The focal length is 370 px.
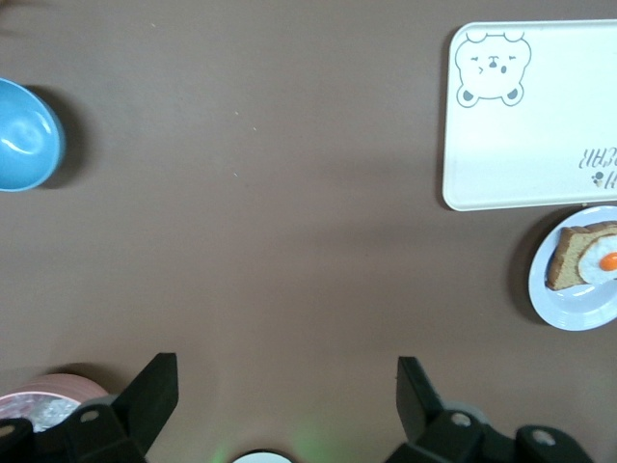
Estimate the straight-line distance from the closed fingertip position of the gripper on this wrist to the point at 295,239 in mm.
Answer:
417

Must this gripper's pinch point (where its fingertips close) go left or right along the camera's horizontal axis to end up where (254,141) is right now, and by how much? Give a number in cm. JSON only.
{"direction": "left", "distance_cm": 7.1}

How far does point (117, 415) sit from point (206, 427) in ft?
2.048

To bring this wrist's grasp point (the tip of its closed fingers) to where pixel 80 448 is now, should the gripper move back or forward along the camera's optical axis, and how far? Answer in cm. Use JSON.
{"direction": "back", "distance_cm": 7.5}

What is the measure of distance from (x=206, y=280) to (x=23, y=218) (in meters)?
0.269

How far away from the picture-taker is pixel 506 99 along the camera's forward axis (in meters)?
0.552

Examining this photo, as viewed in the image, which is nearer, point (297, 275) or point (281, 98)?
point (281, 98)

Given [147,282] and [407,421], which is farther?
[147,282]

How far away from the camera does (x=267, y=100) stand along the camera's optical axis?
1.704ft

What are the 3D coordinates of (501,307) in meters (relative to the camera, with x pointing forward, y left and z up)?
(0.650, -0.333, -0.125)

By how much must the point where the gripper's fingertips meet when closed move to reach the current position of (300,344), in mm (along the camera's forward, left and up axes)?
(462, 8, -120)

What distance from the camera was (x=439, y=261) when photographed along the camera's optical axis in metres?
0.613

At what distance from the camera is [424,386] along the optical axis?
12.5 centimetres

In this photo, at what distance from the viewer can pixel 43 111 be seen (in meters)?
0.473

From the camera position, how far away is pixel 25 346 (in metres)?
0.577

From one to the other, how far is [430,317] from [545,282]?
0.197 metres

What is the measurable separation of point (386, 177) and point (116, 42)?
0.410m

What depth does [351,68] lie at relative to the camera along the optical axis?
1.705 ft

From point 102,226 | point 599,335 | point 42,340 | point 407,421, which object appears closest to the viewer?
point 407,421

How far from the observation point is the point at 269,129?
53.0 cm

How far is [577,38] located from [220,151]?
0.543 m

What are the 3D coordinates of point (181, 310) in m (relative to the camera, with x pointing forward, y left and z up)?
(0.587, 0.205, -0.117)

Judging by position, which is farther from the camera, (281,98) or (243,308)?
(243,308)

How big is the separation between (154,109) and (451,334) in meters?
0.593

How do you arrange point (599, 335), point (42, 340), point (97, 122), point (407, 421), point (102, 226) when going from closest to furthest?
point (407, 421) → point (97, 122) → point (102, 226) → point (42, 340) → point (599, 335)

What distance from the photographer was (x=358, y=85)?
527 millimetres

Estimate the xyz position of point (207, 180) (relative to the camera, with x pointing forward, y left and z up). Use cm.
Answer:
(53.9, 15.0, 7.9)
